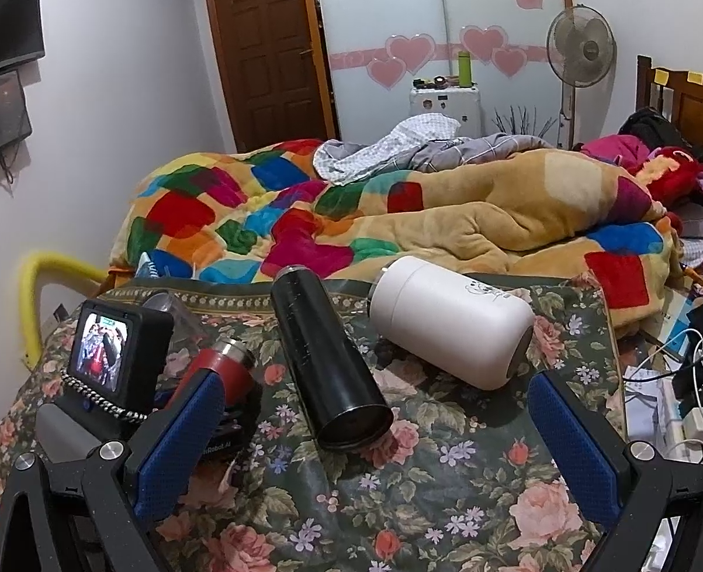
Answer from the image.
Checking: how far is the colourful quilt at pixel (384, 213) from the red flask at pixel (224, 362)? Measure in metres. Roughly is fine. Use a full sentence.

The colourful quilt at pixel (384, 213) and the red flask at pixel (224, 362) sit about 0.56 metres from each other.

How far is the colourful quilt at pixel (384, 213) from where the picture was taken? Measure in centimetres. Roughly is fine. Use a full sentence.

The colourful quilt at pixel (384, 213) has a depth from the camera of 78 centimetres.

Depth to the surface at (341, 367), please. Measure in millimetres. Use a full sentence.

Along the camera's viewing axis, the surface at (341, 367) is 275 millimetres out.

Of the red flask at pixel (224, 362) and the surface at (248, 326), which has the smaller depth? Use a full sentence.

Checking the red flask at pixel (224, 362) against the surface at (248, 326), the one with less depth is the red flask at pixel (224, 362).

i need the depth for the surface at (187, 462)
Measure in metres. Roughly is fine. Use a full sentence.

From where the picture was taken, the surface at (187, 462) is about 0.09 metres away.

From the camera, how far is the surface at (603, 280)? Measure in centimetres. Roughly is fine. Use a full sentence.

The depth of the surface at (603, 280) is 47 centimetres.

